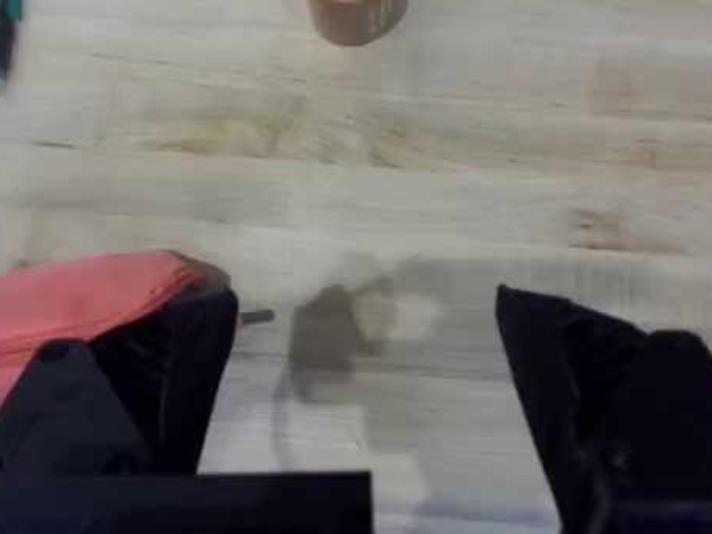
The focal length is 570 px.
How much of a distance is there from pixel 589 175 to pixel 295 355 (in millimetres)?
230

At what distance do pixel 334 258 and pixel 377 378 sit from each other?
8.4 cm

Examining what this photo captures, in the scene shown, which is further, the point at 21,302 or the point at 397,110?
the point at 397,110

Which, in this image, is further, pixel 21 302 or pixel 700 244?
pixel 700 244

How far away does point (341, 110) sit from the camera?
389mm

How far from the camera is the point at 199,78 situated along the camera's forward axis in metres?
0.39

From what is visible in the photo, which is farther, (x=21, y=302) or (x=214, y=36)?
(x=214, y=36)

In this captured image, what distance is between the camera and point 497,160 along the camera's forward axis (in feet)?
1.26

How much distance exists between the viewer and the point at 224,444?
14.68 inches

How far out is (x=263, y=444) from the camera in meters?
0.37

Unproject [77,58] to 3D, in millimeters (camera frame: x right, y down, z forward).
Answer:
(-193, -145, 396)

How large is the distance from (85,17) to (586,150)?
0.36 m

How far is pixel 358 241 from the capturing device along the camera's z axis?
381 millimetres

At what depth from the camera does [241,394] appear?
0.38m

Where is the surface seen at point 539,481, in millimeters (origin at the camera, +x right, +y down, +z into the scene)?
(118, 138, 366)

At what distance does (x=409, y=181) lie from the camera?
383 millimetres

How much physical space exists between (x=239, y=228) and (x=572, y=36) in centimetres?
26.3

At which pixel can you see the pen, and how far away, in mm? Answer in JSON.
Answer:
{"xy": [0, 25], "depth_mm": 391}
